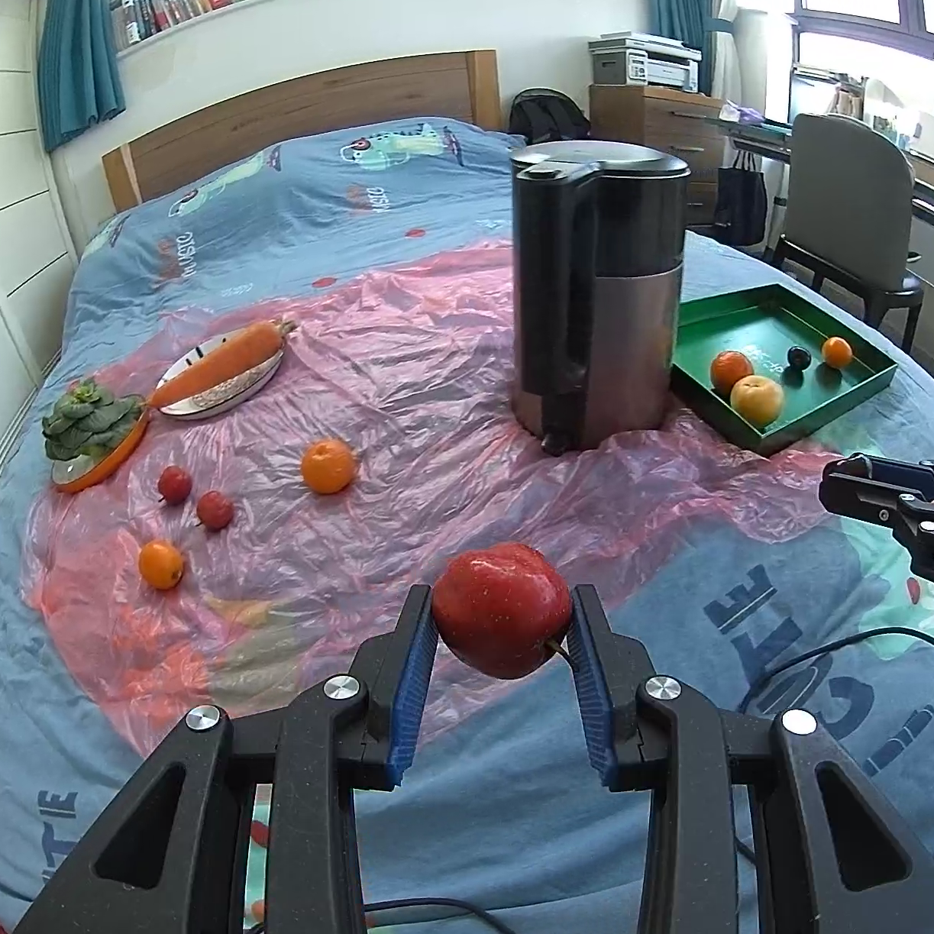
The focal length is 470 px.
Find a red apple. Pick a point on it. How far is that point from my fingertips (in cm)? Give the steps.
Where the fingertips would meet: at (496, 601), depth: about 13.1 cm
Red apple: at (500, 609), depth: about 10.1 cm
Ahead = object depth - fingertip depth = 10.1 - 13.1 = -3.0 cm
Right of the fingertips: about 0.1 cm
Down from the fingertips: about -0.6 cm
Straight-line distance = sqrt(ahead^2 + right^2 + down^2) = sqrt((-3.0)^2 + 0.1^2 + (-0.6)^2) = 3.1 cm
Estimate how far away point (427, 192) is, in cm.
110.8
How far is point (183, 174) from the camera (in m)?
1.17
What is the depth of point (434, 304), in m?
0.56
